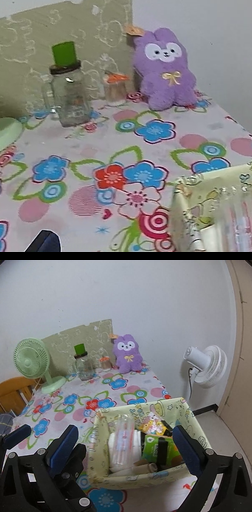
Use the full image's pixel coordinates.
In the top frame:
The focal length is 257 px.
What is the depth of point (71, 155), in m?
0.462
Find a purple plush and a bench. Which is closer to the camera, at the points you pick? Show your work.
Purple plush: at (165, 68), depth ≈ 56.5 cm
Bench: at (74, 187), depth ≈ 39.0 cm
Comparison: 39.0 < 56.5
Closer: bench
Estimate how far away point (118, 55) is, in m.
0.633
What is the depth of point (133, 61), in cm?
60.1
